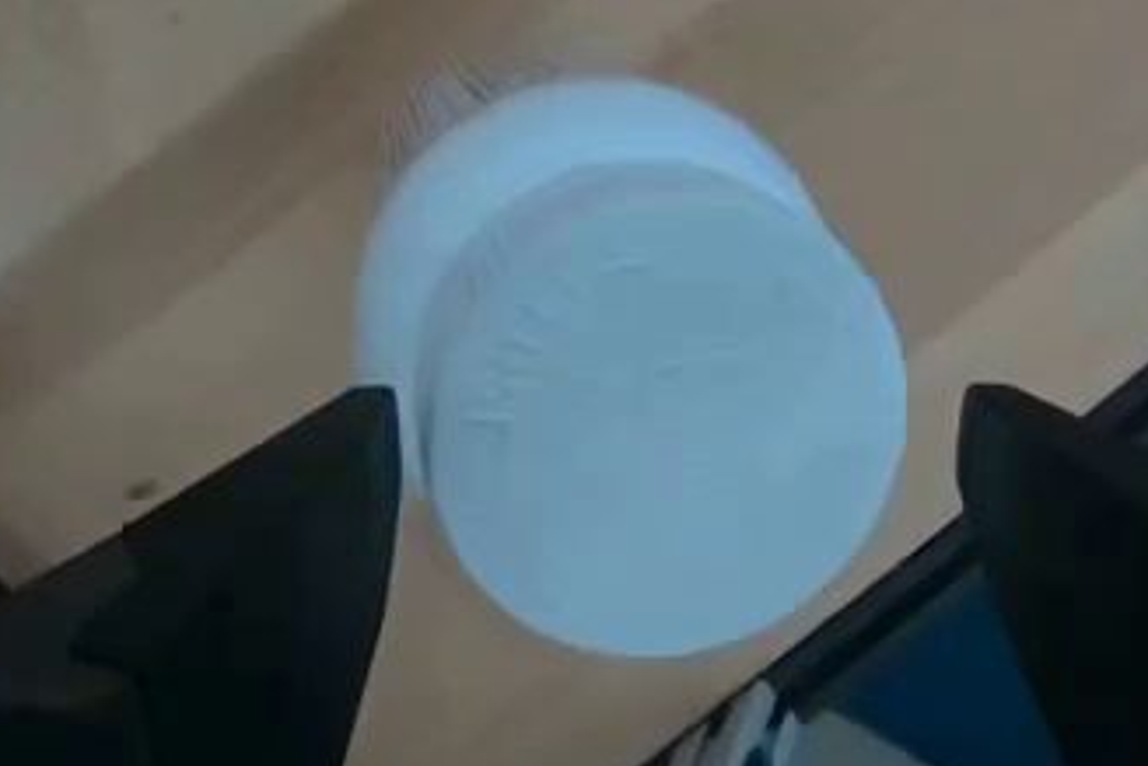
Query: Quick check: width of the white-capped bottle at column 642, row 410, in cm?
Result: 4.7 centimetres
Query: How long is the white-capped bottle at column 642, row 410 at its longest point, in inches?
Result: 2.7 inches
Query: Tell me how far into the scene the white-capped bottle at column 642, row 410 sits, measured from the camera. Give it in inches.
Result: 4.3 inches
